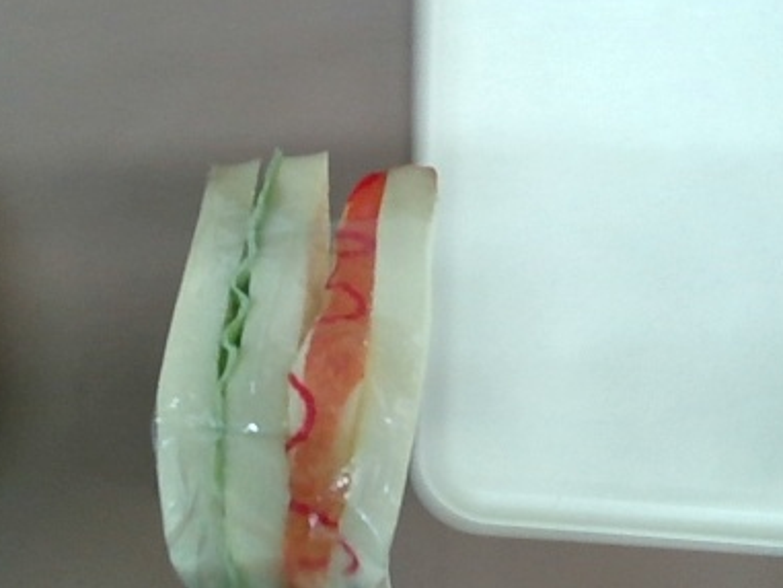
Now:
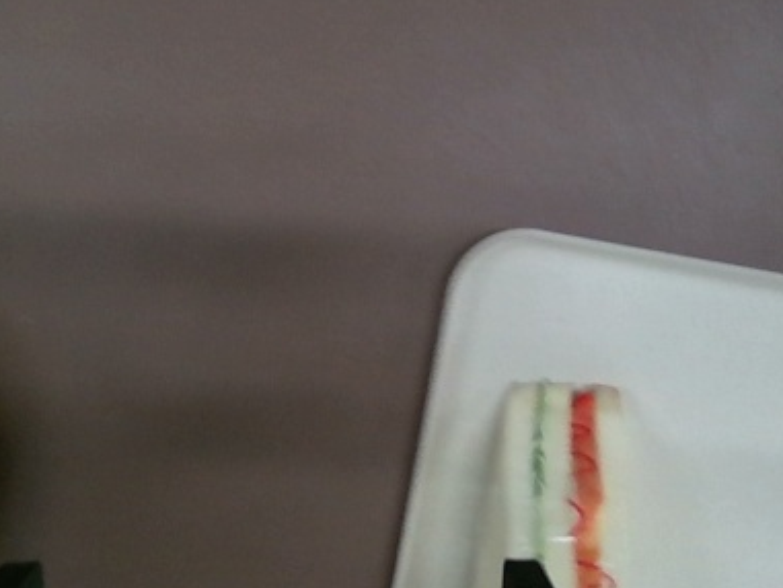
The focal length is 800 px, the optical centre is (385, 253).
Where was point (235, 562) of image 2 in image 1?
hidden
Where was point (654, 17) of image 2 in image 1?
out of view
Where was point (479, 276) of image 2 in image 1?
out of view
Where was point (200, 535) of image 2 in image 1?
hidden
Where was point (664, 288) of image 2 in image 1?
out of view
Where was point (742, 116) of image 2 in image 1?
out of view
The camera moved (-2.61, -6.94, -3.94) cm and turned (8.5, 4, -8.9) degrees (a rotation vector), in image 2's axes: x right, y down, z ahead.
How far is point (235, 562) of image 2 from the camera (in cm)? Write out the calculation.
In image 1: hidden, so can't triangulate
Estimated depth ≈ 38.2 cm
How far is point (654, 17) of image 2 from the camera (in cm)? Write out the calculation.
In image 1: out of view, so can't triangulate
Estimated depth ≈ 34.8 cm
